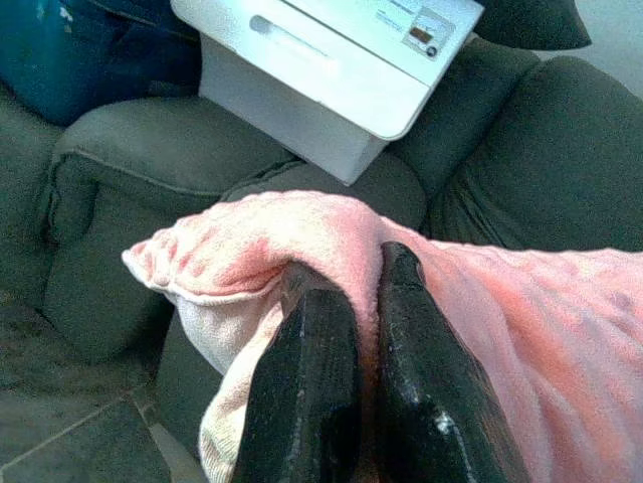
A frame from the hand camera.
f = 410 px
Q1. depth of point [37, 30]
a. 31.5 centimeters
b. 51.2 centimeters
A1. b.

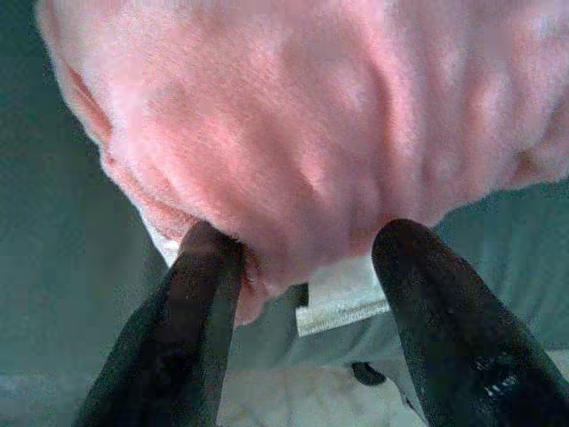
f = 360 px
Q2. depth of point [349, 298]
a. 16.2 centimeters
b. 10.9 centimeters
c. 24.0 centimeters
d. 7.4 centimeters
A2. a.

